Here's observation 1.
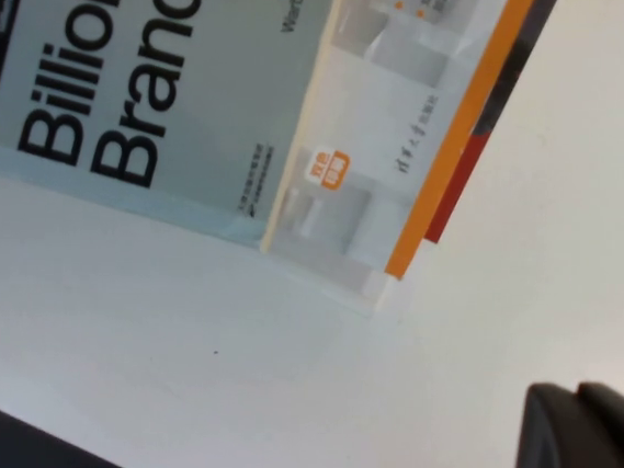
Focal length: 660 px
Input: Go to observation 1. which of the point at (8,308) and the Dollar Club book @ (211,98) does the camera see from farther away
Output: point at (8,308)
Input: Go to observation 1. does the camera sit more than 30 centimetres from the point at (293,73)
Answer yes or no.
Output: No.
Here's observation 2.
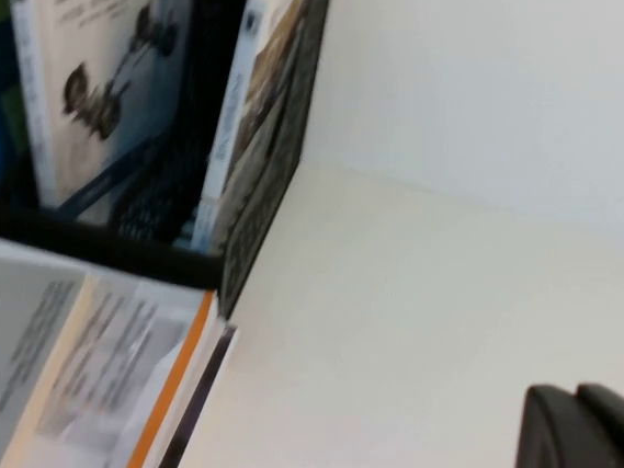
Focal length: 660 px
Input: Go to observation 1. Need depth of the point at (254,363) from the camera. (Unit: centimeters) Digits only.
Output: 32.3
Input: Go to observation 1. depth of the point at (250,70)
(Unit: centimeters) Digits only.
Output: 22.8
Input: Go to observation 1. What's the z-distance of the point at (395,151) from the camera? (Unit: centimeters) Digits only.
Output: 24.7
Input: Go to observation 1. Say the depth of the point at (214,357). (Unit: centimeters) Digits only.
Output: 32.3
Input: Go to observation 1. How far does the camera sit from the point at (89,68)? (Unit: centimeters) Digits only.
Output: 23.0
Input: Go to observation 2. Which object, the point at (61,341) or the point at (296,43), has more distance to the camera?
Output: point at (296,43)
